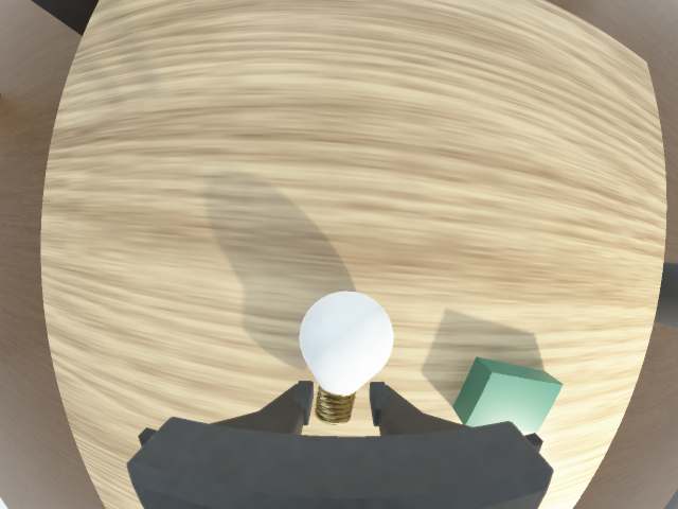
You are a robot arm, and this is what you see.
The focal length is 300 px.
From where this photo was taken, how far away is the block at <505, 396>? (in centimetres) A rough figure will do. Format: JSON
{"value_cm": 19}
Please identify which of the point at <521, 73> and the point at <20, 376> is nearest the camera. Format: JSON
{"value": "point at <521, 73>"}
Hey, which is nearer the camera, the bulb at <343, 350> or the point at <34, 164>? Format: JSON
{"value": "bulb at <343, 350>"}
